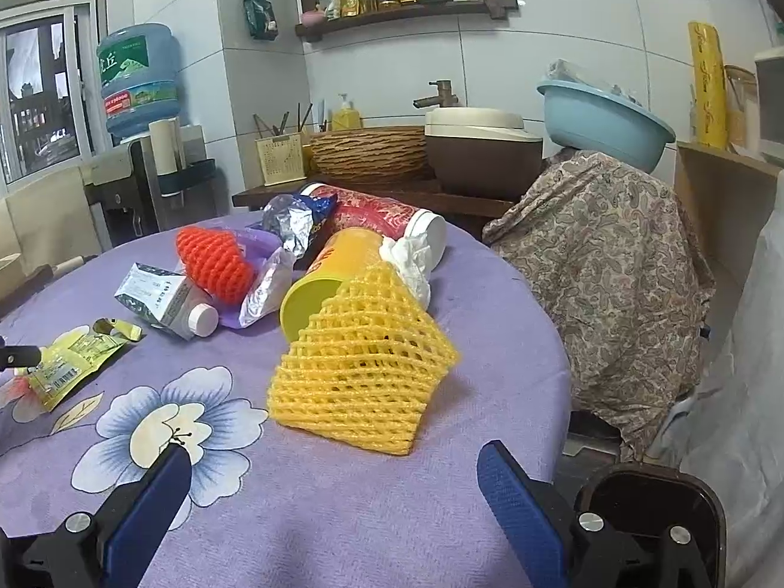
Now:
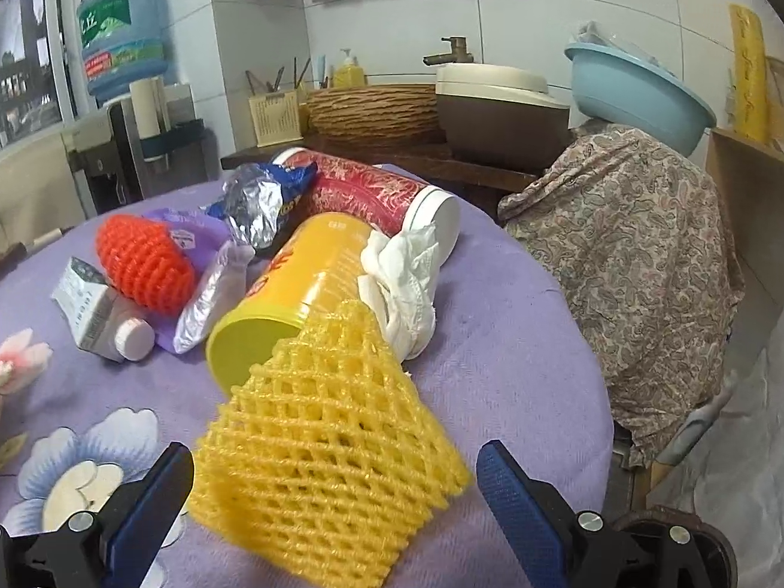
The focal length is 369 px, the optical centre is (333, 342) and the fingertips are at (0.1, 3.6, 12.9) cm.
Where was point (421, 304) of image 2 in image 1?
[420, 280]
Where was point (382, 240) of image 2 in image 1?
[392, 241]
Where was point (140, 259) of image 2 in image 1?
[216, 256]
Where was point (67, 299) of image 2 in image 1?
[141, 291]
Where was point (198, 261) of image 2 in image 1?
[252, 264]
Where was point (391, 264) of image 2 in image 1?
[399, 254]
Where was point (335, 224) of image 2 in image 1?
[358, 234]
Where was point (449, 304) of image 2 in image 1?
[440, 291]
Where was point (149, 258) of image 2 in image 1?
[223, 255]
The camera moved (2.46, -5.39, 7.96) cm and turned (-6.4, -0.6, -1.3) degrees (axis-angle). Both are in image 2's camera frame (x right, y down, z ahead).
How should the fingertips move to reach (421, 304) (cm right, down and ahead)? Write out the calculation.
In image 1: (420, 280)
Lens distortion: small
Corrected for the turn = (420, 280) rotated by (6.4, 0.6, 1.3) degrees = (428, 239)
Shift in y = 239 - 304 = -65 px
Pixels from centre = 239 - 342 = -103 px
Depth = (focal length * move down - pixels from centre * move ahead) / shift = (369 * (-5.39) - (-103) * 7.96) / (-65) = (-1988.91 - (-819.88)) / (-65) = -1169.03 / (-65) = 18.0 cm
Right of the camera = (x - centre x) * depth / focal length = (421 - 333) * 18.0 / 369 = 4.3 cm
Down from the camera = (y - centre y) * depth / focal length = (304 - 342) * 18.0 / 369 = -1.9 cm
From the fingertips = (right, down, depth) - fingertips = (4.3, -1.9, 18.0) - (0.1, 3.6, 12.9) = (4.2, -5.5, 5.1) cm
Would closing now pinch that exact spot? no
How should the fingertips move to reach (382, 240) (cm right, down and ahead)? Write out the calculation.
In image 1: (392, 241)
Lens distortion: small
Corrected for the turn = (392, 241) rotated by (6.4, 0.6, 1.3) degrees = (401, 196)
Shift in y = 196 - 240 = -44 px
Pixels from centre = 196 - 342 = -146 px
Depth = (focal length * move down - pixels from centre * move ahead) / shift = (369 * (-5.39) - (-146) * 7.96) / (-44) = (-1988.91 - (-1162.16)) / (-44) = -826.75 / (-44) = 18.8 cm
Right of the camera ~ 2.6 cm
Down from the camera ~ -5.4 cm
From the fingertips = (right, down, depth) - fingertips = (2.6, -5.4, 18.8) - (0.1, 3.6, 12.9) = (2.5, -9.0, 5.9) cm
Would closing now pinch that exact spot? no
